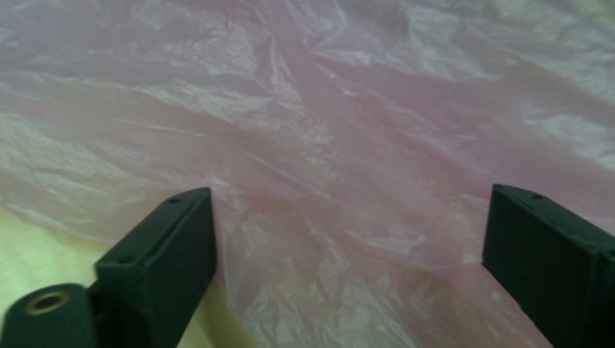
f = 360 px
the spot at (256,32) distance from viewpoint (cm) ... 16
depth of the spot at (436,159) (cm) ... 14
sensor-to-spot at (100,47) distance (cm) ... 15
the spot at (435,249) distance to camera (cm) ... 11
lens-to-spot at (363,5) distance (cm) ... 17
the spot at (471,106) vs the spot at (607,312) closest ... spot at (607,312)
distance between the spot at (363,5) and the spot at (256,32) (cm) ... 5
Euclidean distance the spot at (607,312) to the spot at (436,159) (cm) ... 8
